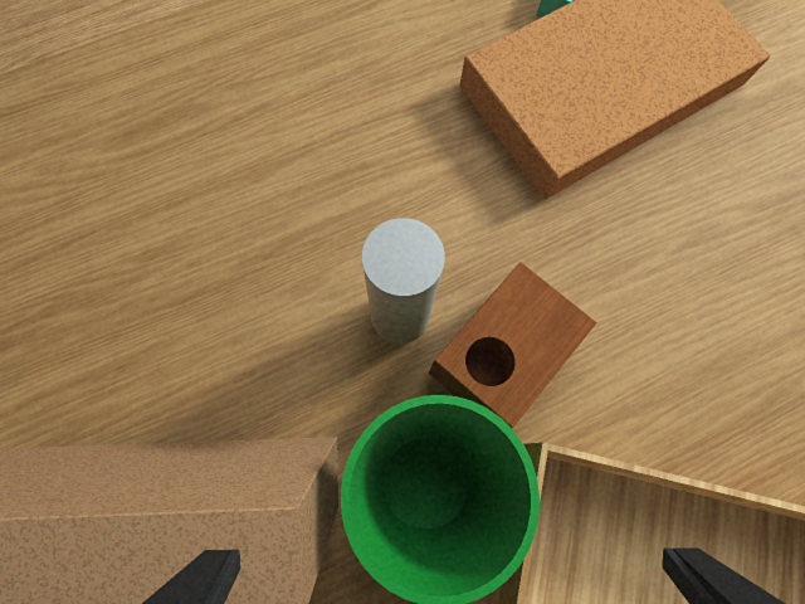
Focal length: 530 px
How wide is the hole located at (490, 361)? About 2 centimetres
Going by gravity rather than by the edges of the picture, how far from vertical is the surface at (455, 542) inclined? About 7°
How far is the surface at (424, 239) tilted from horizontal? About 0°
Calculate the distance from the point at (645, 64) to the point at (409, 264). About 21 centimetres
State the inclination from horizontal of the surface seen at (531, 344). About 0°
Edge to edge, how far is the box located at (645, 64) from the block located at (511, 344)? About 6 centimetres
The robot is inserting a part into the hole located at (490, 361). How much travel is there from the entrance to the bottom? About 3 centimetres
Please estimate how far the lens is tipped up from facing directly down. About 16°
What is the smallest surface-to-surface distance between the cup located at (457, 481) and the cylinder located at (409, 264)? About 4 centimetres
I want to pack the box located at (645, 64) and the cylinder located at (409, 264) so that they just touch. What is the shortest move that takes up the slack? About 9 centimetres
